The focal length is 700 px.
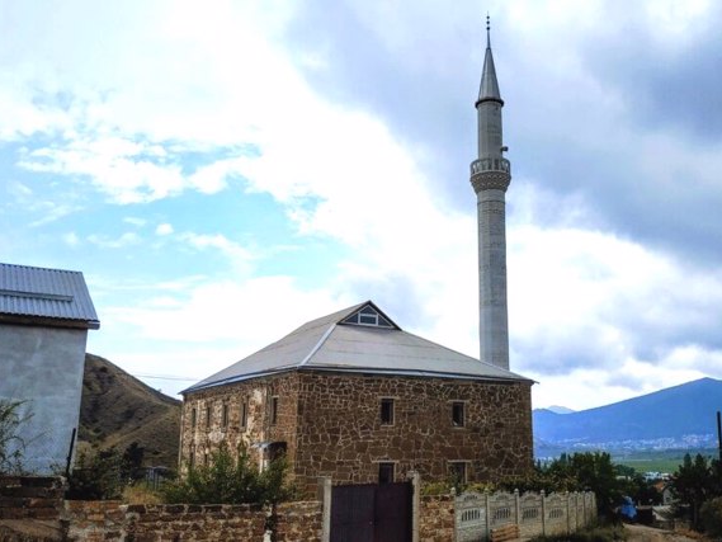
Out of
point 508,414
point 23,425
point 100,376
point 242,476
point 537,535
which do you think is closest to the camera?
point 23,425

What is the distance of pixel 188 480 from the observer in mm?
15409

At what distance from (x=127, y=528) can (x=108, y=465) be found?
1.15 m

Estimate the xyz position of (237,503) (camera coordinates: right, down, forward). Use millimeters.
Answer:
(-2502, 4729, 14362)

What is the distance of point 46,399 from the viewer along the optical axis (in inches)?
498

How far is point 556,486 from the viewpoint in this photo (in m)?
22.9

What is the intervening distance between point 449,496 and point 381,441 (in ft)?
18.2

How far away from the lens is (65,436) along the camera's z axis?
41.7 feet

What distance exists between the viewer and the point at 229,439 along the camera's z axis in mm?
26944

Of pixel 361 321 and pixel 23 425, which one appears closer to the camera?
pixel 23 425

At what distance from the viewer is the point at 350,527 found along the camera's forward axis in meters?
15.4

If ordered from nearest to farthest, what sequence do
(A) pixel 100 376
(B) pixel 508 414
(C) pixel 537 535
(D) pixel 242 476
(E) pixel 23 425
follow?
(E) pixel 23 425 < (D) pixel 242 476 < (C) pixel 537 535 < (B) pixel 508 414 < (A) pixel 100 376

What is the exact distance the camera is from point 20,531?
10201 millimetres

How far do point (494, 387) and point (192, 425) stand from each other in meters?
14.5

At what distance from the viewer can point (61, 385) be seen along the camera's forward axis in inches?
504

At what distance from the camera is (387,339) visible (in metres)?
26.3

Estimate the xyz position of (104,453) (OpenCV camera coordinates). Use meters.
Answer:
(-5.59, 3.99, 15.47)

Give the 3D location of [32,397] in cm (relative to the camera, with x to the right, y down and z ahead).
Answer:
(-580, 224, 1255)

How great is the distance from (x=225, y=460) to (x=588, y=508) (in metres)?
14.2

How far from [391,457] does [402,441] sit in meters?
0.67

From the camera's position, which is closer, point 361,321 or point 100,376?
point 361,321

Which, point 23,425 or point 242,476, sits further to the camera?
point 242,476

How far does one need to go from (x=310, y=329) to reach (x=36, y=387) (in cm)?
1705
